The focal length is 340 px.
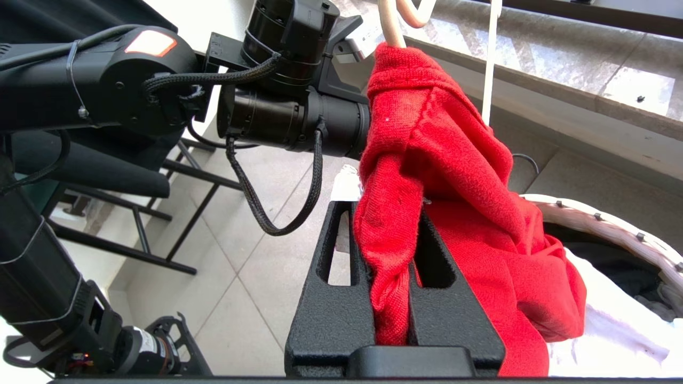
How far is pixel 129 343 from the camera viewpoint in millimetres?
507

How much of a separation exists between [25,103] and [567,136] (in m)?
0.803

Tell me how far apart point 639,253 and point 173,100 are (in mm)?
491

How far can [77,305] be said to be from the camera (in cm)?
39.5

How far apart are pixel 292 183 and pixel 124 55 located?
0.976 m

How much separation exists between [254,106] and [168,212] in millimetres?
1585

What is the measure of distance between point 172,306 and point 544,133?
57.58 inches

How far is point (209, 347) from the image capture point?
120.8 centimetres

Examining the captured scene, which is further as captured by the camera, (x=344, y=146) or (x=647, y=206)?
(x=647, y=206)

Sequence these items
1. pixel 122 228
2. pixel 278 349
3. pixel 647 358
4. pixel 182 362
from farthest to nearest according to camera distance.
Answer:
pixel 122 228, pixel 278 349, pixel 182 362, pixel 647 358

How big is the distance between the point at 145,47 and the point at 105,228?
1.550m

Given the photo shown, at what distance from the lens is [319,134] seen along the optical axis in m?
0.290

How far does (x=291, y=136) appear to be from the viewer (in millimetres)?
288

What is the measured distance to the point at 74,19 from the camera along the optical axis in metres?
0.564

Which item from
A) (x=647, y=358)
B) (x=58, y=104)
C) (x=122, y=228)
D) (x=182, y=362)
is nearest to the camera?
(x=58, y=104)

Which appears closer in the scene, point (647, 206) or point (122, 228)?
point (647, 206)

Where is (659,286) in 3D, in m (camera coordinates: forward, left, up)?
(0.382, -0.358, -0.104)

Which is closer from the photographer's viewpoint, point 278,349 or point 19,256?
point 19,256

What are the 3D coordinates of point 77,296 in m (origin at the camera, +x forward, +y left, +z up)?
(0.396, 0.309, -0.119)

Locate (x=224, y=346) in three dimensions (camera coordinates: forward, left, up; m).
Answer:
(1.169, 0.402, -0.522)

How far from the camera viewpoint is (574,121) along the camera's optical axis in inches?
24.09

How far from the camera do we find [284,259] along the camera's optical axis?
3.717 ft

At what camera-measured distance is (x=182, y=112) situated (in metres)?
0.262
